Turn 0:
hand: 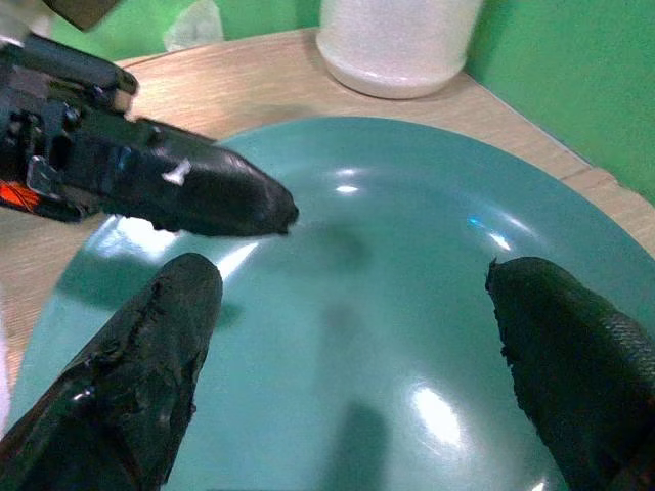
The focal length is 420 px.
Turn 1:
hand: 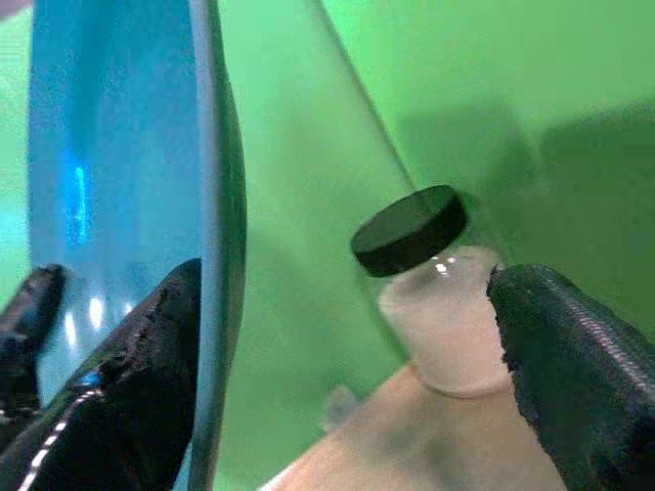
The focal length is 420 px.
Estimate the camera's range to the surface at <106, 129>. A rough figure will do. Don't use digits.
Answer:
Nineteen centimetres.
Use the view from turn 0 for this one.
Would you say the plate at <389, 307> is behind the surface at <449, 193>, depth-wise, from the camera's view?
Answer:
Nope.
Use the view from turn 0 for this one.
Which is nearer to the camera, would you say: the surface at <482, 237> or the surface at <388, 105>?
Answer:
The surface at <482, 237>.
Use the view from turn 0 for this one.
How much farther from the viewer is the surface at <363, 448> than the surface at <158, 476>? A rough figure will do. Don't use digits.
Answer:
Seven centimetres.
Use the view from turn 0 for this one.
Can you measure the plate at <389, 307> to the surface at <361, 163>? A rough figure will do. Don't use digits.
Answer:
Seven centimetres.
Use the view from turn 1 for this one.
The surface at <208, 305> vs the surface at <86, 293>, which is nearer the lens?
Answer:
The surface at <208, 305>.
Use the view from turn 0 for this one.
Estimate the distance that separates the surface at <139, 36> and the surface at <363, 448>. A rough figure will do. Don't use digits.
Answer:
Thirty centimetres.
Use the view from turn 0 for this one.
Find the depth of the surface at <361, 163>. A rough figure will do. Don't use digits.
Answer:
Twenty centimetres.
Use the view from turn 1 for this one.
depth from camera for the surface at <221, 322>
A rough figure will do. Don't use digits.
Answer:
Seven centimetres.
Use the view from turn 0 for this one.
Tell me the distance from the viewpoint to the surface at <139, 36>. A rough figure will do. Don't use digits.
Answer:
Twenty-nine centimetres.
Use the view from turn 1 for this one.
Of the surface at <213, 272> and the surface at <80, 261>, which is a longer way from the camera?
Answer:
The surface at <80, 261>.
